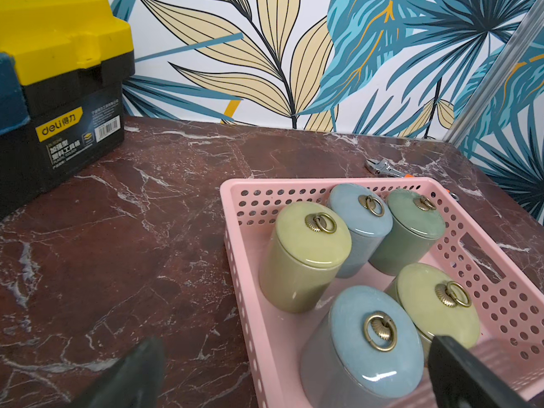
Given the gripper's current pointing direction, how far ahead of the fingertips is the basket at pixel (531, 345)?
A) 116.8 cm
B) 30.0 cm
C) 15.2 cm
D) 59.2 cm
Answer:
C)
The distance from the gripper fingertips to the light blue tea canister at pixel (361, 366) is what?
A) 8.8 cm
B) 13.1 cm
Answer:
B)
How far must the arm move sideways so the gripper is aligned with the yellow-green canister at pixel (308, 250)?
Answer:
1.2 cm to the right
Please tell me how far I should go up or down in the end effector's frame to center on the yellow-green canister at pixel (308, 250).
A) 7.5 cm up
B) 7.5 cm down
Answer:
B)
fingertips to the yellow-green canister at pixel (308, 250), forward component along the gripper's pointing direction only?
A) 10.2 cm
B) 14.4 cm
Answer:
B)
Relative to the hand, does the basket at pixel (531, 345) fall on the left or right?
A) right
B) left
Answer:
A)
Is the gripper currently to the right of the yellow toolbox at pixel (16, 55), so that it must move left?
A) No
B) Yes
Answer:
B)
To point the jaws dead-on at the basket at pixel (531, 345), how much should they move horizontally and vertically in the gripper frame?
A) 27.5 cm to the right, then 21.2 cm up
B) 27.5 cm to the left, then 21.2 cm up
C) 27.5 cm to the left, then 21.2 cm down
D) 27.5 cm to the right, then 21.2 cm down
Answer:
D)
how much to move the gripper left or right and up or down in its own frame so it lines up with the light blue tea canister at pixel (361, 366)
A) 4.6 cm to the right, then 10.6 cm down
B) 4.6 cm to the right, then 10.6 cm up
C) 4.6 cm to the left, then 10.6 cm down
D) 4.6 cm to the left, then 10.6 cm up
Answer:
A)
